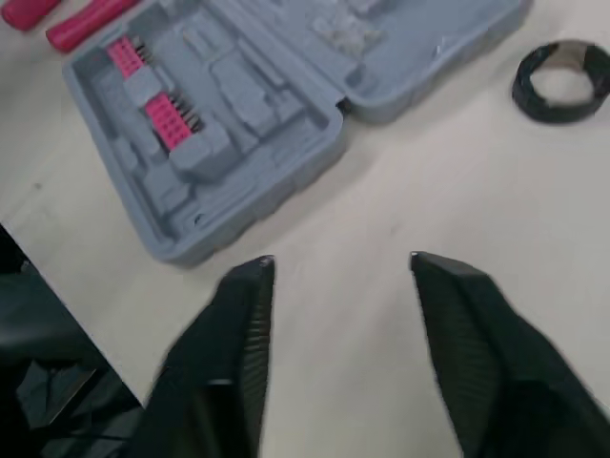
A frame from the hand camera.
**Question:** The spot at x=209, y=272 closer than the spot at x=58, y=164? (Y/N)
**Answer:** Y

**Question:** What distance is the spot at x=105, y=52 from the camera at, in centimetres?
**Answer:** 27 centimetres

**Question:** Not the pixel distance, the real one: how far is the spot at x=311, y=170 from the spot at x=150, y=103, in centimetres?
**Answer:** 12 centimetres

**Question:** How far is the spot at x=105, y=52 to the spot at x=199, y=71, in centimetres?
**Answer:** 8 centimetres

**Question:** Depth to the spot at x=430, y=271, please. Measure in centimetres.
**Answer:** 9 centimetres

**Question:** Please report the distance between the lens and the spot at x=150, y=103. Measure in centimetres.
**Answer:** 23 centimetres

